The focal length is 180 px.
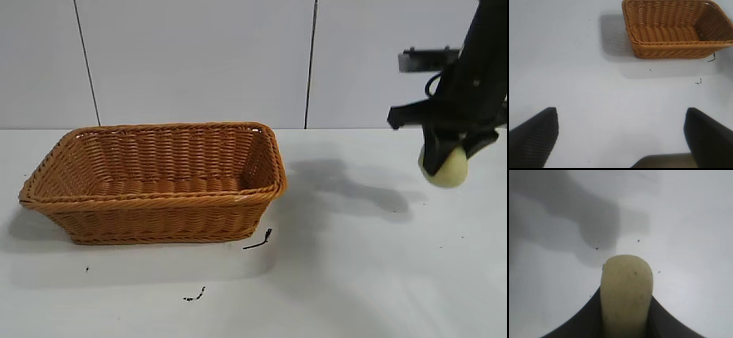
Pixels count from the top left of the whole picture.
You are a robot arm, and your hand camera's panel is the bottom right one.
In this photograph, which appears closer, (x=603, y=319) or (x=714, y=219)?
(x=603, y=319)

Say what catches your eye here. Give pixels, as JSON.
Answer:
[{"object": "pastry", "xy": [626, 288]}]

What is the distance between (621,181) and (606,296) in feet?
0.444

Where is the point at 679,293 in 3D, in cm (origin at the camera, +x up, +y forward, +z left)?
(-5.0, 21.0, -6.7)

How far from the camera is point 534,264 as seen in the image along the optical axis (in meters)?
0.201

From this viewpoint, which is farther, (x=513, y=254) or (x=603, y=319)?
(x=513, y=254)

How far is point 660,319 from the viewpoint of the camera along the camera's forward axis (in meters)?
0.077

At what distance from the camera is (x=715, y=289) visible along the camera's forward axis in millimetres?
210

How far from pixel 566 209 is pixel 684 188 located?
0.124 meters

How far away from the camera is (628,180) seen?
0.183 meters

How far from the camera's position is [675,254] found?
0.201 m

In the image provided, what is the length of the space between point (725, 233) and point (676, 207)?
2.44 inches

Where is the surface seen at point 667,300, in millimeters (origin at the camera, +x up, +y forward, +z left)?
(-60, 212, -53)

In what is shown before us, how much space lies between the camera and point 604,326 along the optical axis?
0.084 meters

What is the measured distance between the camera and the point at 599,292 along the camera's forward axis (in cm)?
10.1

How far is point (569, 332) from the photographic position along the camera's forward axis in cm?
6.6

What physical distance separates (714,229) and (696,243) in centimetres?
2.3
